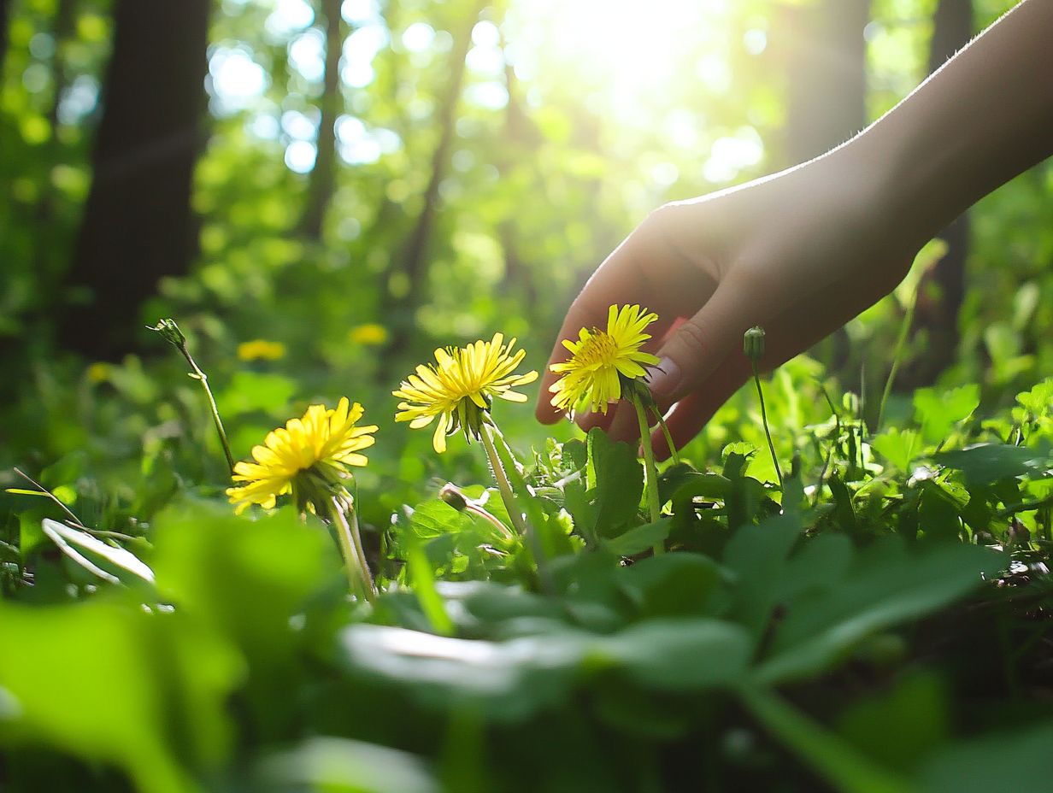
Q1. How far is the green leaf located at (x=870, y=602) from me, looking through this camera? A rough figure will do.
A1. 33 cm.

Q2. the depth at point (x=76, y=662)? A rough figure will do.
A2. 28 cm.

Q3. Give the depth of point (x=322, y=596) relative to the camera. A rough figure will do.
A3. 35 cm.

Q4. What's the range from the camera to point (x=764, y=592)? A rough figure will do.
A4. 36 cm.

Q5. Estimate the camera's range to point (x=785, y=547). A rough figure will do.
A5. 37 cm.

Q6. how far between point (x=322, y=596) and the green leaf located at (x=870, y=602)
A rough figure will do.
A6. 17 cm.

